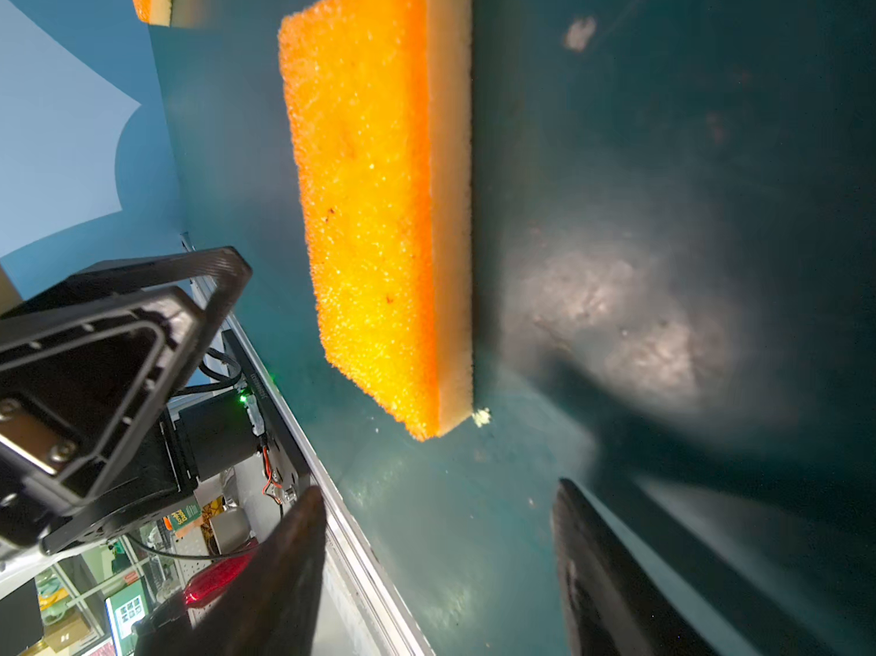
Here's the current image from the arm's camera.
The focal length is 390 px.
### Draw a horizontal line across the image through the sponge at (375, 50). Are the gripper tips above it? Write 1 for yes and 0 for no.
0

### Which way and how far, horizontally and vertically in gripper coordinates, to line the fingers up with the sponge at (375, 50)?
left by 1.1 cm; up by 9.1 cm

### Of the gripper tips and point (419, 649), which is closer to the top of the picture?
the gripper tips

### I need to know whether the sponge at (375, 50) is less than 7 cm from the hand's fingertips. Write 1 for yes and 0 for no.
0

